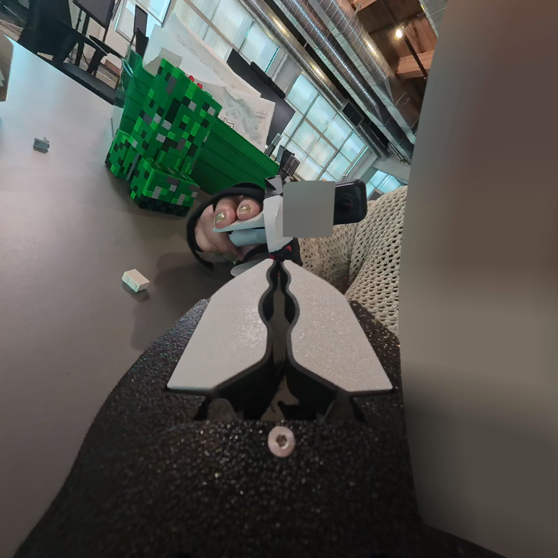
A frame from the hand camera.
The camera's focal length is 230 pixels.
Is it the case that the point at <339, 41> is closer to the camera than the point at <94, 362>? True or false?
Answer:
false
Is it the case that the point at <38, 245> is closer to the camera than the point at <238, 82>? True or false?
Answer:
true
Is it the case that the point at <288, 377> is closer to the camera than the point at <265, 5>? True or false?
Answer:
true
